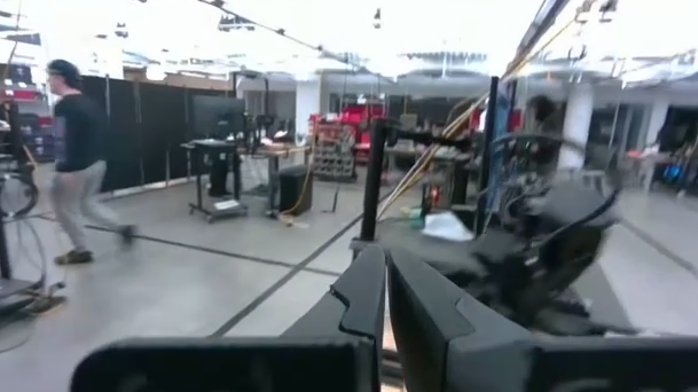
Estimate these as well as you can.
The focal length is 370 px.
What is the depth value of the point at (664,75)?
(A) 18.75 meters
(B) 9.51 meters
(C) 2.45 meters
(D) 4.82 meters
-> (D)
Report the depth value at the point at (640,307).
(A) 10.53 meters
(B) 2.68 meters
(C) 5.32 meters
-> (B)
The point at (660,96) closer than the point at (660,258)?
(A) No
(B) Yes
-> (A)
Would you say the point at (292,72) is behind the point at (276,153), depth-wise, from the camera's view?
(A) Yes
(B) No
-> (A)
